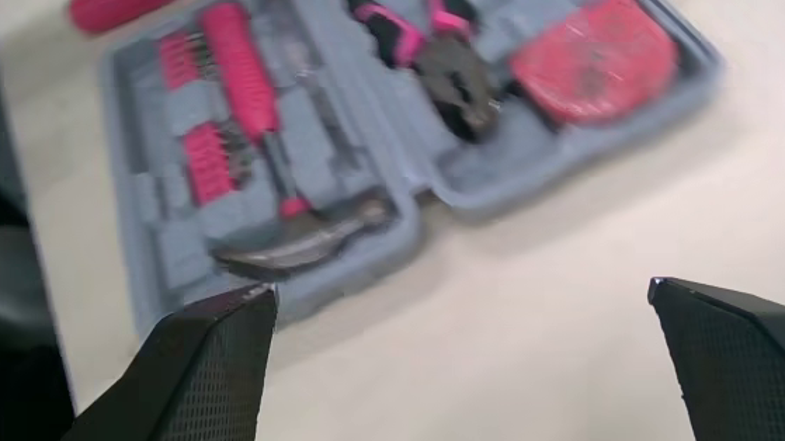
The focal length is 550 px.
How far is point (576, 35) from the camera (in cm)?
23.2
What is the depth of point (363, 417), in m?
0.202
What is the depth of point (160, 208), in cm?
25.9
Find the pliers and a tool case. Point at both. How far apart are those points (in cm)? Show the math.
Pliers: at (444, 61), depth: about 24.1 cm
Tool case: at (388, 146), depth: about 23.7 cm
Difference across the image: about 4.6 cm
Depth difference = 24.1 - 23.7 = 0.4 cm
Distance = sqrt(difference across the image^2 + depth difference^2) = sqrt(4.6^2 + 0.4^2) = 4.6 cm
